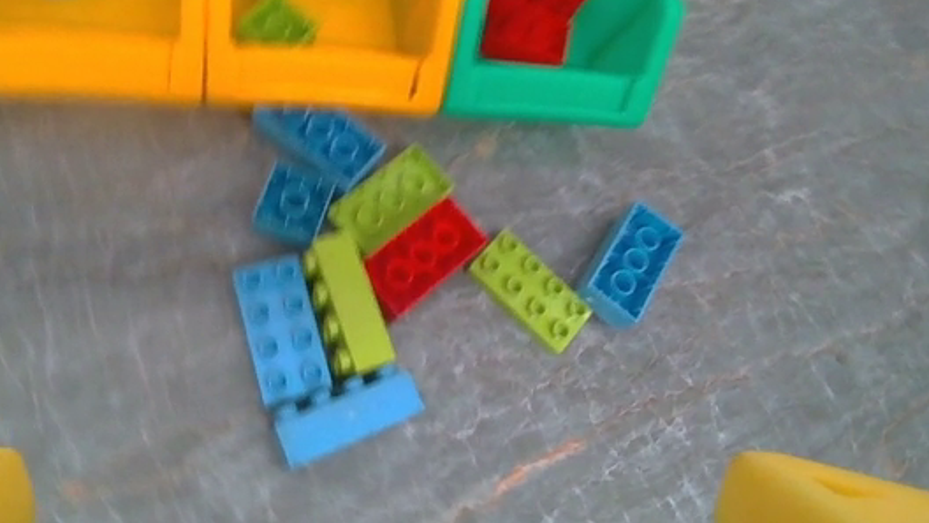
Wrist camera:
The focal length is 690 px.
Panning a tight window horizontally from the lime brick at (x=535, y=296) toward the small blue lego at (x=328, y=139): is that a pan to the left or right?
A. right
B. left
B.
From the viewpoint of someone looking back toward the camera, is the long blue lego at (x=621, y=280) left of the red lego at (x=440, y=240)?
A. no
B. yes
B.
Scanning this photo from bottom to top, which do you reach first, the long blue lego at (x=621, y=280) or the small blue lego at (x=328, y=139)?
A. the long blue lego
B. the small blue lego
A.
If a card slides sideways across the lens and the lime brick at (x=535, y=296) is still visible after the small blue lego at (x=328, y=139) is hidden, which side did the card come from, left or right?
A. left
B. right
A.
